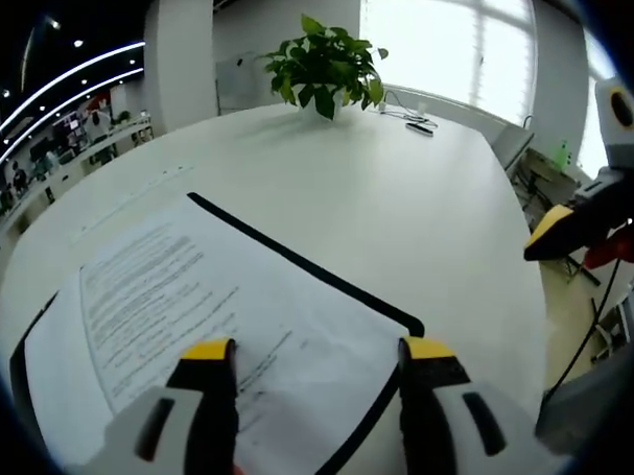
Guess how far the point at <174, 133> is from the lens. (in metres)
The camera is 0.688 metres from the point at <174, 133>.

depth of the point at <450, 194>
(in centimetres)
Roughly 29.1 centimetres from the viewpoint.

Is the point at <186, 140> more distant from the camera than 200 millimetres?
yes

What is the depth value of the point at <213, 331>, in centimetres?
The camera is 12.0 centimetres from the point at <213, 331>.

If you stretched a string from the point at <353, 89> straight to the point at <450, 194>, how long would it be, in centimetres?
Estimated: 48.8 centimetres.

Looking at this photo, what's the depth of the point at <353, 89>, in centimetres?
It's 56.5 centimetres away.

